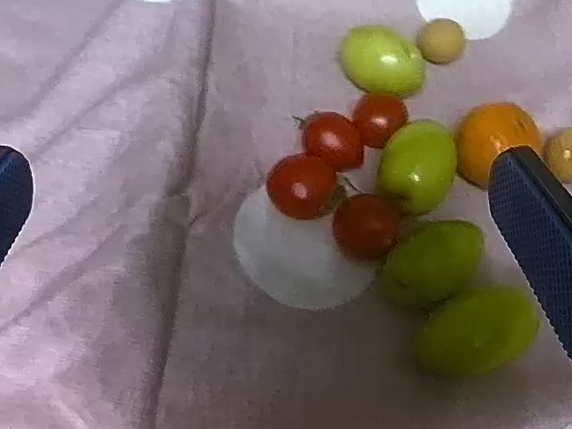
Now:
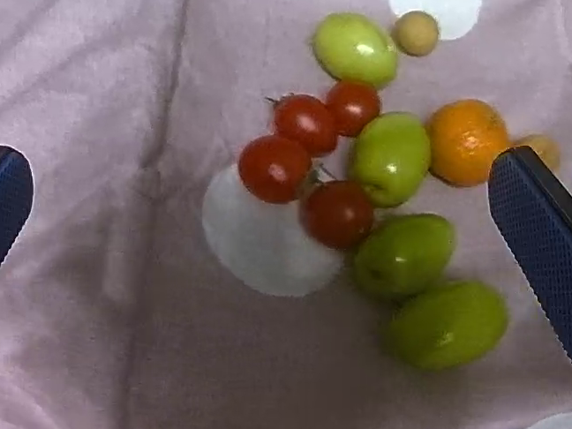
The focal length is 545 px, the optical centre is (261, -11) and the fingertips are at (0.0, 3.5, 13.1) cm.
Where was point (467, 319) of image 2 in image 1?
[497, 323]
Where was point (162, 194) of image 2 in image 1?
[191, 218]
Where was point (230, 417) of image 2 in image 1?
[253, 425]
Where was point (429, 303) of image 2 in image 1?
[457, 308]
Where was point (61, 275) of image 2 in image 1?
[97, 299]
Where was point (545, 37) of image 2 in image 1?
out of view
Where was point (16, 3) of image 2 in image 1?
[52, 49]
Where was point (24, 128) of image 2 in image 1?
[60, 166]
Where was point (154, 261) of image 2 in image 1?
[184, 282]
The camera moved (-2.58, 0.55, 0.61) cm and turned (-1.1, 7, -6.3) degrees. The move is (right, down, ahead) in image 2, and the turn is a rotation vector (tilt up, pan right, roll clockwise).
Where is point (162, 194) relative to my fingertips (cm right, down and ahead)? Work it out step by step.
In image 1: (191, 218)
Lens distortion: significant, but it mostly cancels in the depth
Without the rotation = (191, 218) rotated by (1.1, -7, 6.3) degrees = (98, 199)
Parallax in x = 98 - 162 = -64 px
Pixels from centre = 98 - 261 = -163 px
Depth = (focal length * move right - pixels from centre * move ahead) / parallax = (545 * (-2.58) - (-163) * 0.61) / (-64) = (-1406.1 - (-99.43)) / (-64) = -1306.67 / (-64) = 20.4 cm
Right of the camera ~ -3.9 cm
Down from the camera ~ 8.2 cm
From the fingertips = (right, down, depth) - fingertips = (-3.9, 8.2, 20.4) - (0.0, 3.5, 13.1) = (-3.9, 4.7, 7.3) cm
Between the fingers? no
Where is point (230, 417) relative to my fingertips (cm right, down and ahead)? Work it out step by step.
In image 1: (253, 425)
Lens distortion: too large to triangulate
Estimated depth ~ 14.7 cm
Right of the camera ~ -1.1 cm
Down from the camera ~ 15.0 cm
From the fingertips = (right, down, depth) - fingertips = (-1.1, 15.0, 14.7) - (0.0, 3.5, 13.1) = (-1.1, 11.5, 1.6) cm
Between the fingers? no
